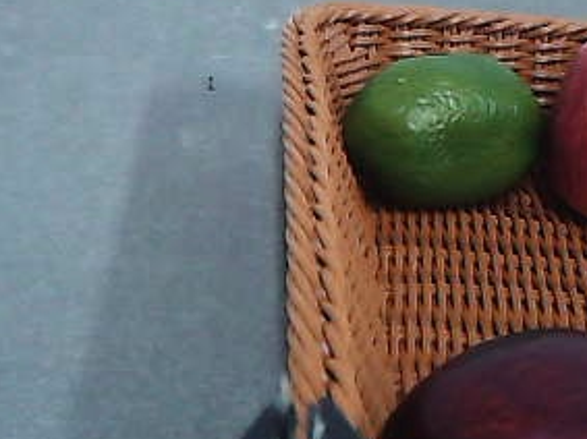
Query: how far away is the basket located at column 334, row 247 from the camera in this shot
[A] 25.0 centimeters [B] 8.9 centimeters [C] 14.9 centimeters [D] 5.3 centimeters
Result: [A] 25.0 centimeters
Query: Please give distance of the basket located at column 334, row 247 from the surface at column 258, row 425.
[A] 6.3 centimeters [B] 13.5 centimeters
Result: [B] 13.5 centimeters
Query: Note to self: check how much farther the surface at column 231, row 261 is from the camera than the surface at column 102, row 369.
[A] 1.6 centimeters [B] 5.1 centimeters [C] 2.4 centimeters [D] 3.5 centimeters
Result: [B] 5.1 centimeters
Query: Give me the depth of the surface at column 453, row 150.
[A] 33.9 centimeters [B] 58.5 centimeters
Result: [A] 33.9 centimeters
